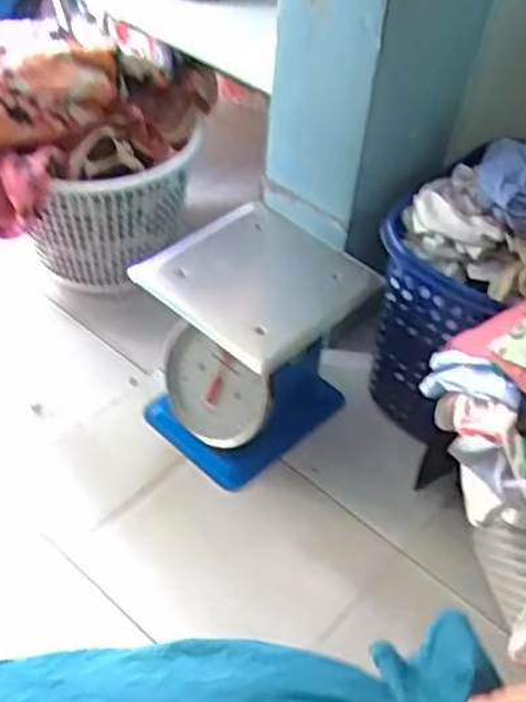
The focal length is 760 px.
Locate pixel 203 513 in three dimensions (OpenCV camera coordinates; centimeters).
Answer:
(-10.0, 27.1, 124.7)

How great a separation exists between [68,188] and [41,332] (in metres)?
0.31

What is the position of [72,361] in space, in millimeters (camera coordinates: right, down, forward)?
(-387, 24, 1552)

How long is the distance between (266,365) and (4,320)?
786 mm

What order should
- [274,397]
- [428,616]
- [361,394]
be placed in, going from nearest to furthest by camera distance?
[428,616] < [274,397] < [361,394]

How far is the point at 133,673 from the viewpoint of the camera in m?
0.62

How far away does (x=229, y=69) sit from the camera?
145.8 cm

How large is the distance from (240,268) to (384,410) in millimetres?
410

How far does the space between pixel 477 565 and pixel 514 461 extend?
405mm

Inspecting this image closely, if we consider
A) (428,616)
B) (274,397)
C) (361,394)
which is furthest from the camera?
(361,394)

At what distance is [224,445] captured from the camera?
1.34m

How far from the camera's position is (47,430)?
1.47 meters

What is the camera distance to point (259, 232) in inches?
51.59

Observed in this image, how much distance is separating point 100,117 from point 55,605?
910mm

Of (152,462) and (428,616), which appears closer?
(428,616)

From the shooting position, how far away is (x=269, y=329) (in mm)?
1169

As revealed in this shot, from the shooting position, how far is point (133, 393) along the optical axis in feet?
4.90

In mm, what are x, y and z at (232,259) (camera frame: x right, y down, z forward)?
(-49, -144, 1240)

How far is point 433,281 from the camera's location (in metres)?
1.17

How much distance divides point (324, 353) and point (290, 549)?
46.4 cm

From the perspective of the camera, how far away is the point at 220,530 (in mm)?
1224

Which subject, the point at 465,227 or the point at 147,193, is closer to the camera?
the point at 465,227

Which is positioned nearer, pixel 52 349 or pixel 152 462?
pixel 152 462
